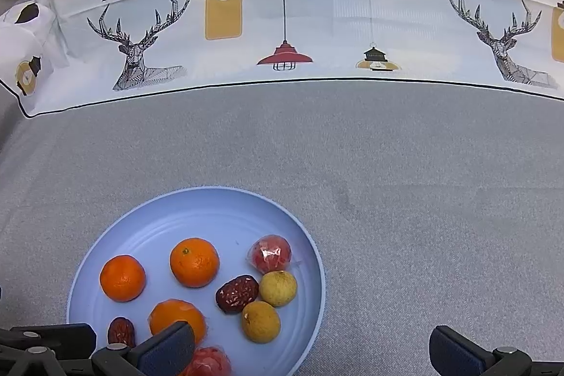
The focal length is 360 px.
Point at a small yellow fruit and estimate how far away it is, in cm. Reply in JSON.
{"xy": [260, 322], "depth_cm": 23.3}
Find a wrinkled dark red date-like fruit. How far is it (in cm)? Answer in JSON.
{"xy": [238, 291], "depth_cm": 25.1}
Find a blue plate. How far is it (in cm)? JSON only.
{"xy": [230, 217], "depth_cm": 30.3}
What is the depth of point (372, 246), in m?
0.295
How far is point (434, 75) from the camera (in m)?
0.470
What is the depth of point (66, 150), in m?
0.391
